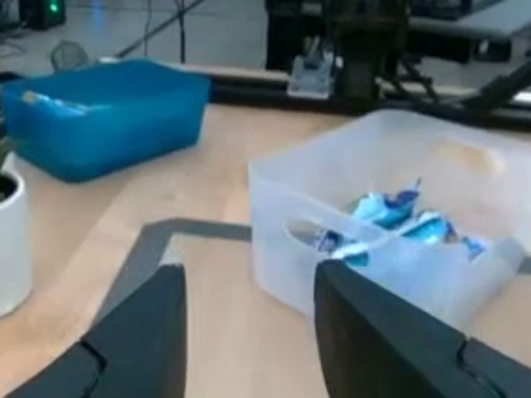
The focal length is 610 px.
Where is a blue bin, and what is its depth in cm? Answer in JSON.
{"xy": [117, 115], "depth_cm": 54.8}
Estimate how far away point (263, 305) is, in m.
0.392
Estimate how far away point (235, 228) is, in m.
0.483
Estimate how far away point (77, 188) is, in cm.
54.3
